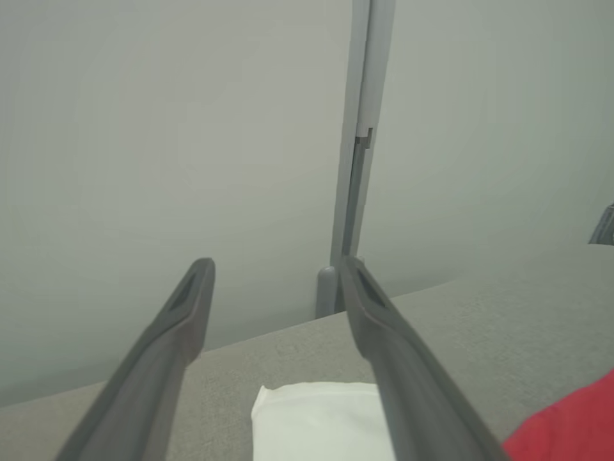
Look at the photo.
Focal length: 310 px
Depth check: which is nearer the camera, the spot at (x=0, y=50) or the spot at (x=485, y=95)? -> the spot at (x=0, y=50)
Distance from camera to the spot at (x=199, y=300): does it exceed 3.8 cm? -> yep
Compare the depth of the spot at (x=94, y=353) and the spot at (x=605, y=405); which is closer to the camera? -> the spot at (x=605, y=405)
